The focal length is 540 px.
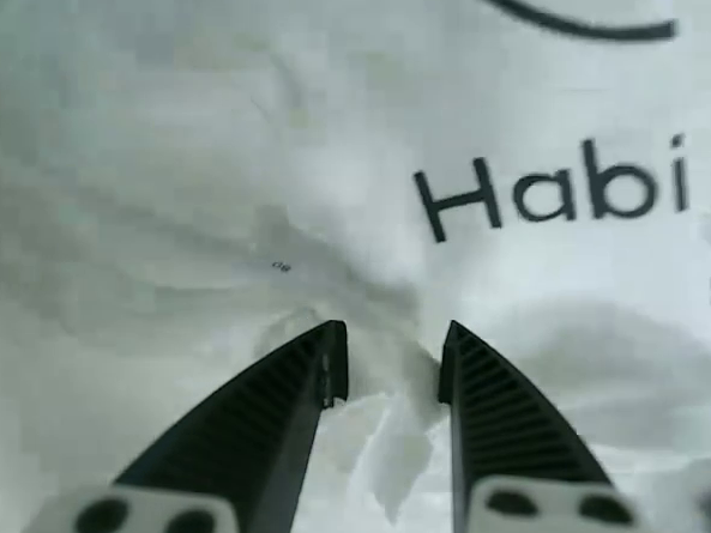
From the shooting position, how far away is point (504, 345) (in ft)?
0.501

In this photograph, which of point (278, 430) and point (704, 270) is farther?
point (704, 270)

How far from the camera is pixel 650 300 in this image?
0.146 meters

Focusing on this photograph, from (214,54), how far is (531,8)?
73 millimetres

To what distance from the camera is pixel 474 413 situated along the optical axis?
0.100 metres

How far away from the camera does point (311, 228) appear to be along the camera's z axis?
139 mm

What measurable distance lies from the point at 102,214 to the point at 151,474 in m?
0.080

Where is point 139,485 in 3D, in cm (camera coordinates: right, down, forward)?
(-3.2, 3.2, 8.1)

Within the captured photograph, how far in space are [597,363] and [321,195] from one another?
0.298ft

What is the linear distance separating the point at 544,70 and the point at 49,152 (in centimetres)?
12.1

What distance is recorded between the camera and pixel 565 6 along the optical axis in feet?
0.394

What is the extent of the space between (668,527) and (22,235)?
225 mm

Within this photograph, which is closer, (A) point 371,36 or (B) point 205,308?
(A) point 371,36

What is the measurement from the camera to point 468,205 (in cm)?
13.9

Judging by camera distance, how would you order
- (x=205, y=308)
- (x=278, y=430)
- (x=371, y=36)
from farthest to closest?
(x=205, y=308) → (x=371, y=36) → (x=278, y=430)

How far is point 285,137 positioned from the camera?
0.130 metres

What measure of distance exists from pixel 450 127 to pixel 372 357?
63 mm

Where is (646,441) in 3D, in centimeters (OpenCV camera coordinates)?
(8.6, 5.2, 16.2)

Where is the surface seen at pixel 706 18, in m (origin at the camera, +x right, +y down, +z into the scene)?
(0.078, -0.055, 0.119)

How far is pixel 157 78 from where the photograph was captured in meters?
0.127

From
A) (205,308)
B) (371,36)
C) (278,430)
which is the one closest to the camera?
(278,430)

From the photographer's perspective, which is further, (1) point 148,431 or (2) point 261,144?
(1) point 148,431

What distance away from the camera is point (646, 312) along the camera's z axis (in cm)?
14.7
